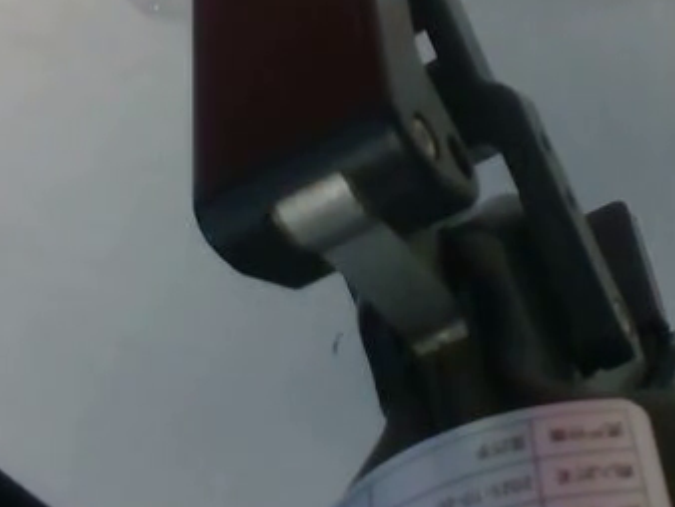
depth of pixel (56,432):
59.5 cm
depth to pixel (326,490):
58.9 cm
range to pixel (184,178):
45.2 cm
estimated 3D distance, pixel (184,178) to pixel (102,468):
21.8 cm
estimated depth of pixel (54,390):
57.0 cm
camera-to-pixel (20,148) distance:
45.7 cm
